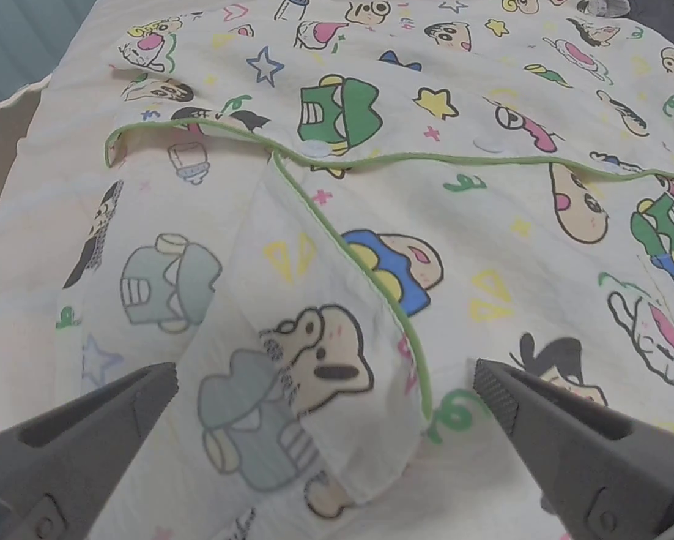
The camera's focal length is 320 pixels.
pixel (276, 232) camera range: 12.9 centimeters.
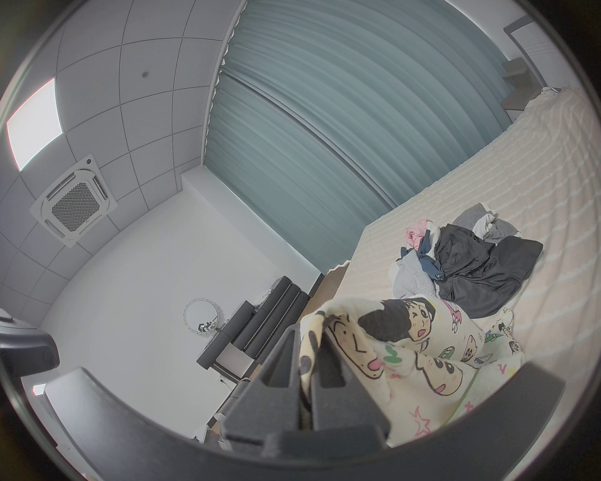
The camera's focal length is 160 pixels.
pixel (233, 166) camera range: 218.7 centimeters.
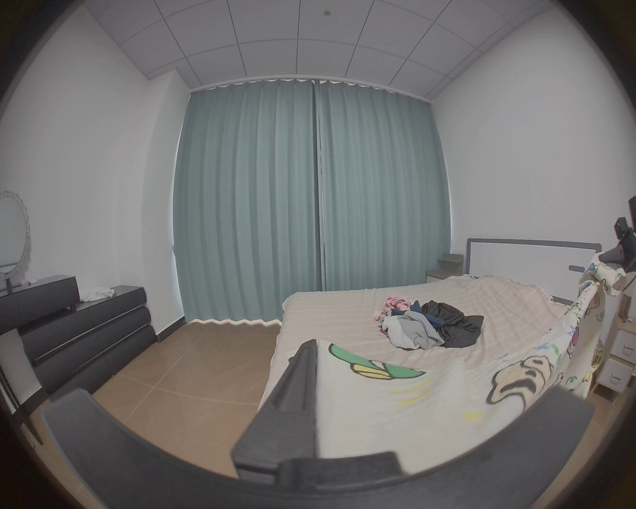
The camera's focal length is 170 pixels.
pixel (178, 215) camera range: 151.5 centimeters.
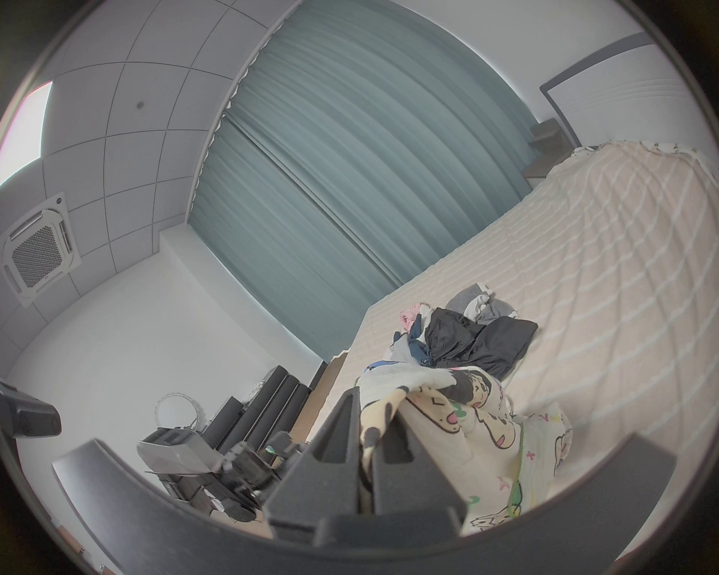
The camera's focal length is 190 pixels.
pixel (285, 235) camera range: 184.7 centimeters.
